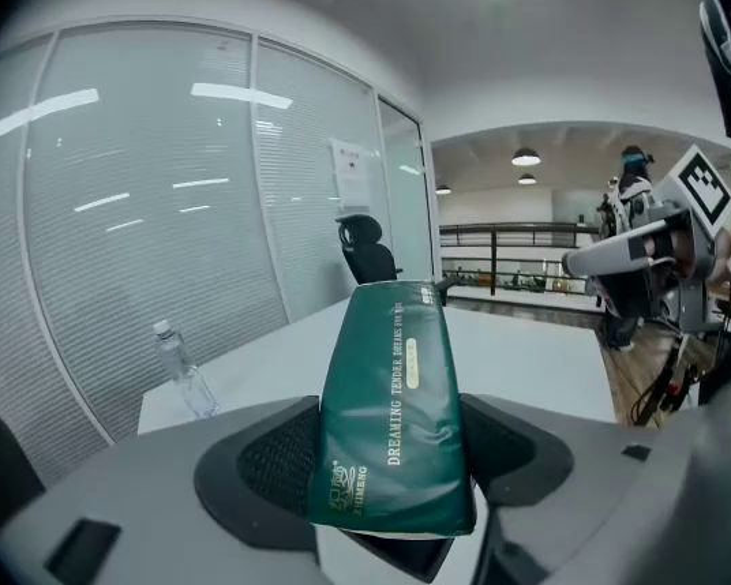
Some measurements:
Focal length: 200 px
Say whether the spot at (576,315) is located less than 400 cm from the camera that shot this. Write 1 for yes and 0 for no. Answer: 1
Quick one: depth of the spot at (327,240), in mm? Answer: I'd estimate 1269 mm.
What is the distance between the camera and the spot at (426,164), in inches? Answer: About 85.0 in from the camera.
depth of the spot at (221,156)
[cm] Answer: I'd estimate 75.6 cm.
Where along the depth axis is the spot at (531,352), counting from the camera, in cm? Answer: Roughly 39.7 cm.
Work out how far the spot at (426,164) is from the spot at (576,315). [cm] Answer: Somewhere around 259.1 cm.
